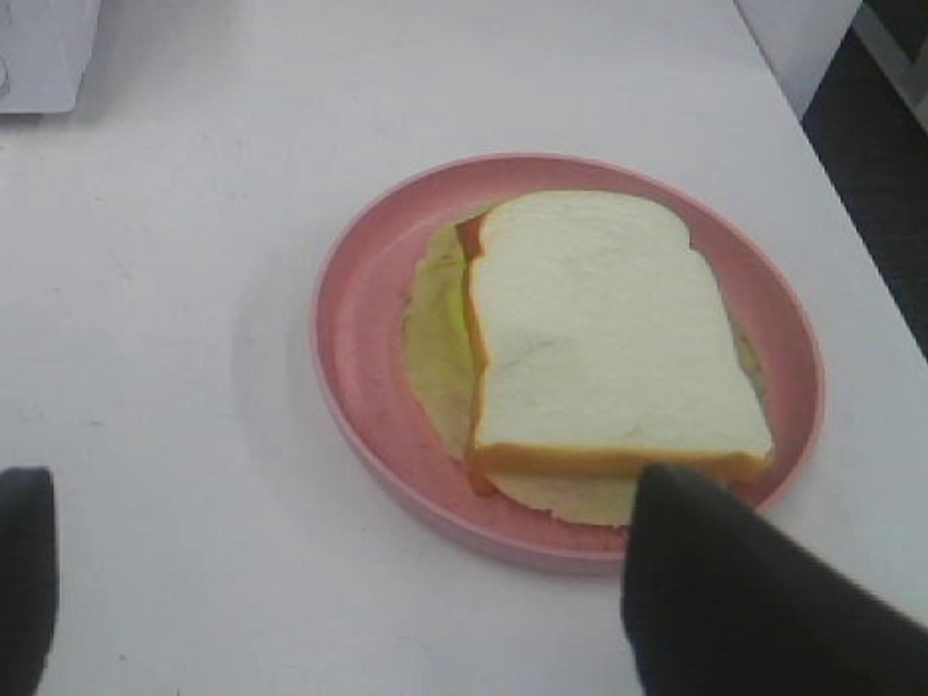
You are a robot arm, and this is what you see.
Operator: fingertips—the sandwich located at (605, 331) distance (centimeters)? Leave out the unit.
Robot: 28.5
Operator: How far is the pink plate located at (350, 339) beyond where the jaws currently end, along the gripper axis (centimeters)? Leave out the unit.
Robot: 29.3
